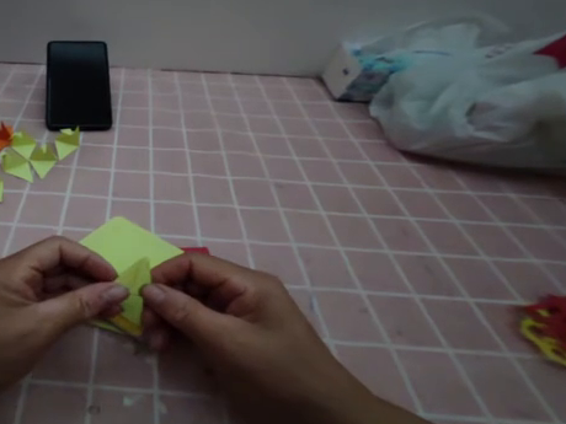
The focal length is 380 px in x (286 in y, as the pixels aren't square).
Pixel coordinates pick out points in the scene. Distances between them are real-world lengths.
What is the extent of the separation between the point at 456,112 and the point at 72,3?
501mm

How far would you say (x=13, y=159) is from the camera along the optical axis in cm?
31.8

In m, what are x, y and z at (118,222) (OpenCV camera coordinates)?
(-0.128, 0.016, 0.310)

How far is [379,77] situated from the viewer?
0.555 meters

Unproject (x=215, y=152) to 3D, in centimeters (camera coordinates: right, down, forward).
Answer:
(-6.4, -8.3, 43.0)

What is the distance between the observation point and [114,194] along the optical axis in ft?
1.116

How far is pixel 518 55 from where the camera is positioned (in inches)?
20.97

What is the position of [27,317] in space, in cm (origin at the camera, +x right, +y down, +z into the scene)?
(-11.9, 7.4, 17.0)

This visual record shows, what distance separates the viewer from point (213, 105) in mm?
498

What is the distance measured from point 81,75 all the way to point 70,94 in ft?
0.125

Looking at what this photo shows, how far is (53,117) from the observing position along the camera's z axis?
0.365m

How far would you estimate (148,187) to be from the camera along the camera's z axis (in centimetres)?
36.2

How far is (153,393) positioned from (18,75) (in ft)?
1.646

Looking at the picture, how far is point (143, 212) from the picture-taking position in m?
0.338

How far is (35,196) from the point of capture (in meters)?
0.303

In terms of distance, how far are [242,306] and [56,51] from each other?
42.9cm
